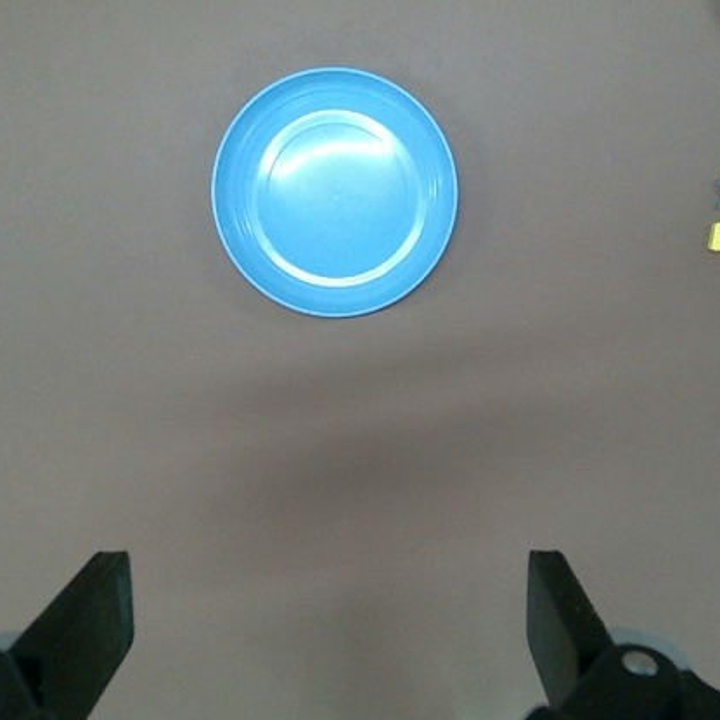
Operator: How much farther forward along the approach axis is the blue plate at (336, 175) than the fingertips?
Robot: 40.4 cm forward.
